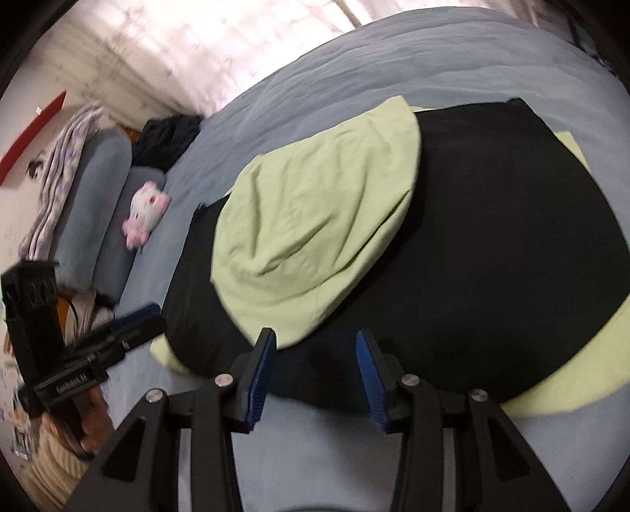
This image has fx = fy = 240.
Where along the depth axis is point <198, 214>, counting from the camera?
Maybe 411 mm.
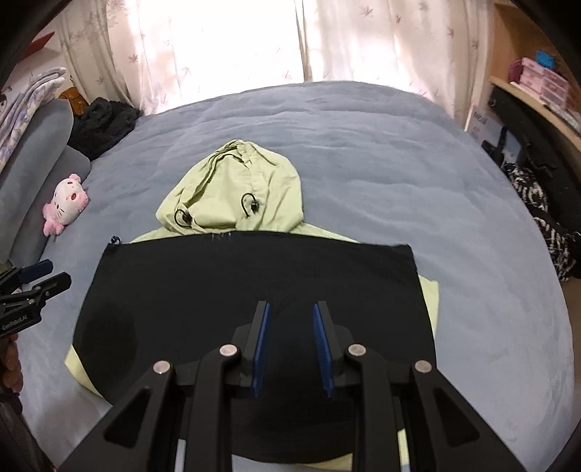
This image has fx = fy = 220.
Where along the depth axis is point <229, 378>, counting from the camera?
Maybe 65 mm.
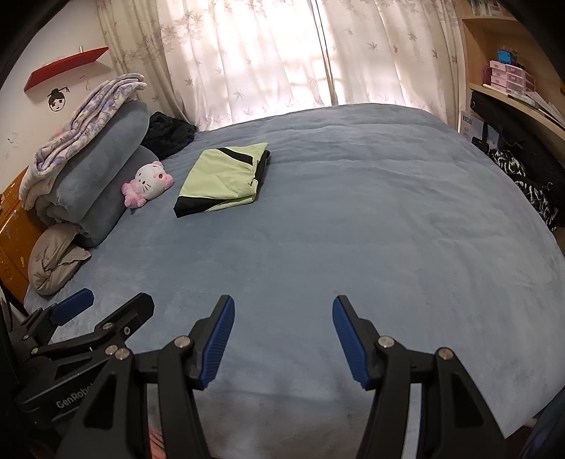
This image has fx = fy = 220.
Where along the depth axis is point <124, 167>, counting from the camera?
Maybe 721 mm.
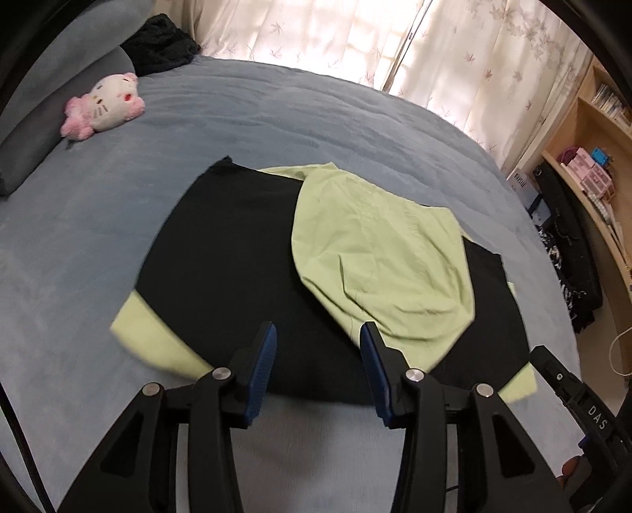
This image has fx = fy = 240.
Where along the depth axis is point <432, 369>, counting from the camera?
Maybe 232 mm.
